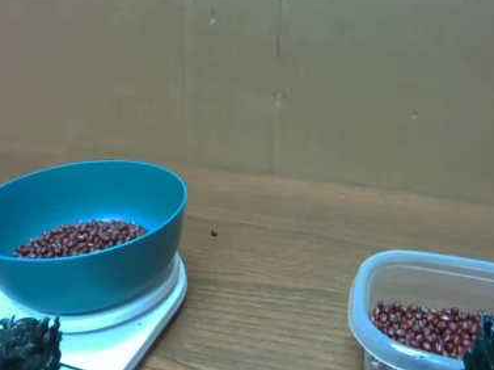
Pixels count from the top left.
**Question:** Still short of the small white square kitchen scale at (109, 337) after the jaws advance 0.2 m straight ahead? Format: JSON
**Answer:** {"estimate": false}

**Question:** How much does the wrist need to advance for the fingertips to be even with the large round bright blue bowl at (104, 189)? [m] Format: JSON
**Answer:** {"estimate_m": 0.301}

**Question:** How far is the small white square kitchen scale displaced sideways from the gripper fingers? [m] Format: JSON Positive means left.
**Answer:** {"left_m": 0.117}

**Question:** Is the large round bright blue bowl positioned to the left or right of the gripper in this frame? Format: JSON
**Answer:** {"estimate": "left"}

